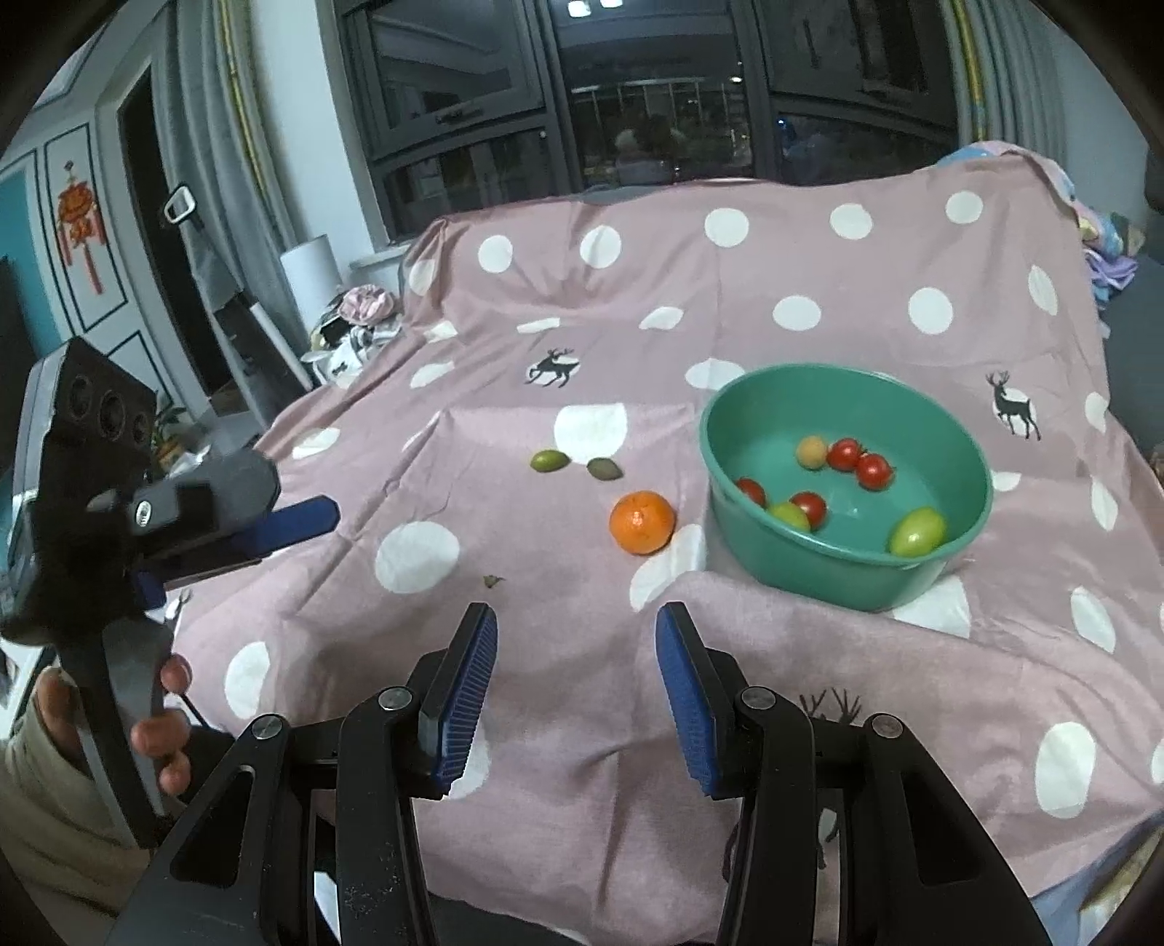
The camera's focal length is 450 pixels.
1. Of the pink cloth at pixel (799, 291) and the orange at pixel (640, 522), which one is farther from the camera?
The pink cloth
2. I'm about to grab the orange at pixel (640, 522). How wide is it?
0.046 m
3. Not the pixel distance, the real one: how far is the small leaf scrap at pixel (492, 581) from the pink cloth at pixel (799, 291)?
0.571 m
